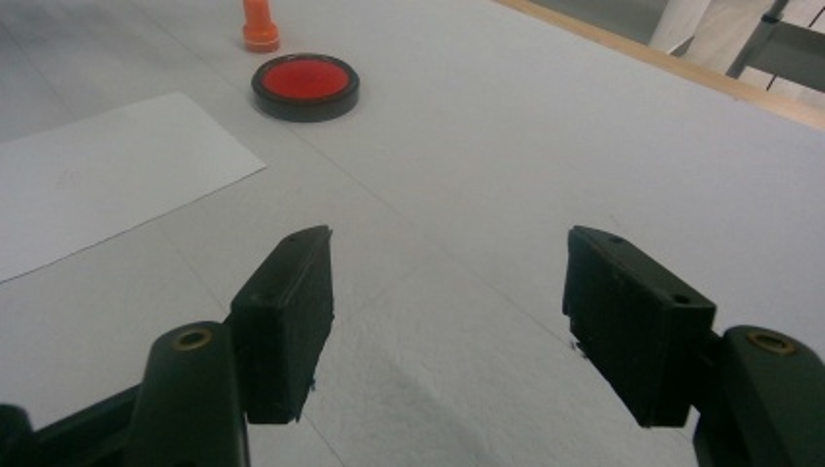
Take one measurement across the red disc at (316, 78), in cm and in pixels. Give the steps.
True size ≈ 5.4 cm
Endpoints: (263, 78), (347, 78)
Apparent size = 347 - 263 = 84 px
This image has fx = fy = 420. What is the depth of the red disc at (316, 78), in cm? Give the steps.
Distance = focal length * true size / apparent size = 420 * 5.4 / 84 = 27.0 cm
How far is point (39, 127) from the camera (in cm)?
23.8
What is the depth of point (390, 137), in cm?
25.9
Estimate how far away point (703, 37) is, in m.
1.912
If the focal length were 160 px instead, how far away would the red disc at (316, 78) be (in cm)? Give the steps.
Distance = focal length * true size / apparent size = 160 * 5.4 / 84 = 10.3 cm
